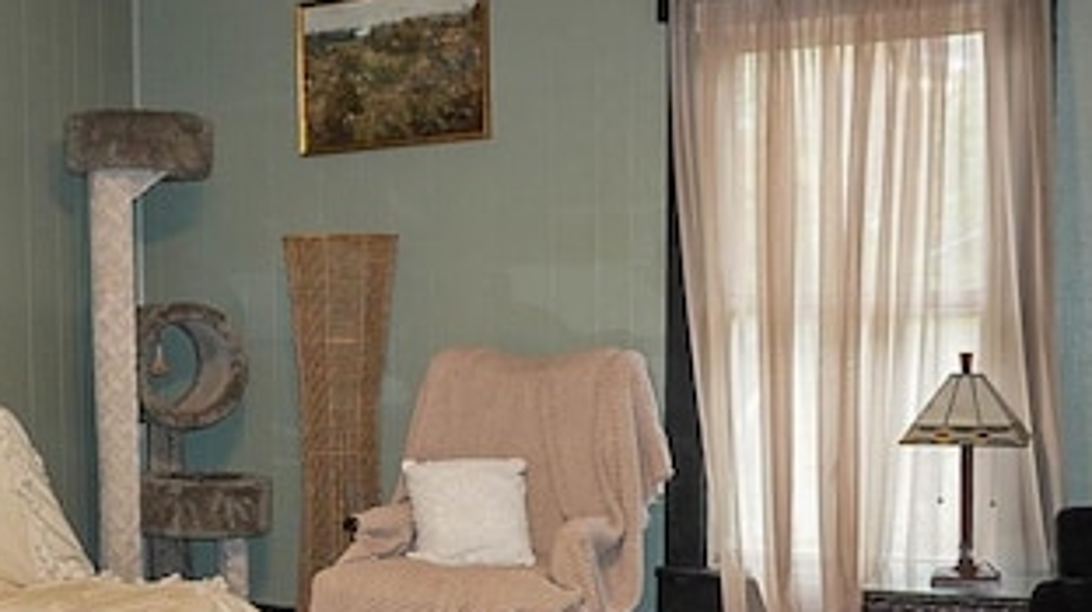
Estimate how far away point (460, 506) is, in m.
4.352
